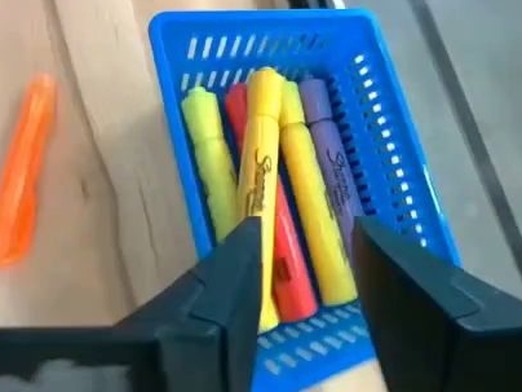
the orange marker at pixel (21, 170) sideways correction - left: 11.9 cm
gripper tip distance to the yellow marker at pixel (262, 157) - 8.6 cm
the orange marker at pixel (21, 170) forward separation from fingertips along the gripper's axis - 7.0 cm
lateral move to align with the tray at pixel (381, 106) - right: 4.2 cm
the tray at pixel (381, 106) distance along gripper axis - 11.1 cm
